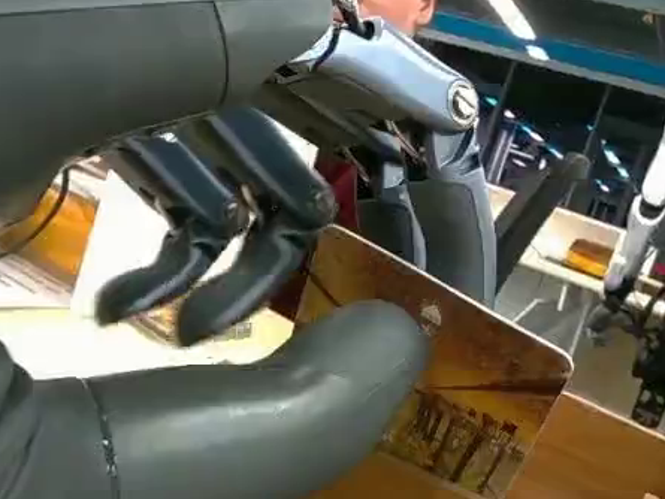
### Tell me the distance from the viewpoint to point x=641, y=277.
About 189.8cm

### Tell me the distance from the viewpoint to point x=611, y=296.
About 183.2cm

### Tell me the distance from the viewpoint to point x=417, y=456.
About 12.4cm

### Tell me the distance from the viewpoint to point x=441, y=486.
About 12.1cm

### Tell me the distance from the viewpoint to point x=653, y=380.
About 177.1cm

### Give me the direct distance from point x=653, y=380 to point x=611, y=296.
About 26.4cm

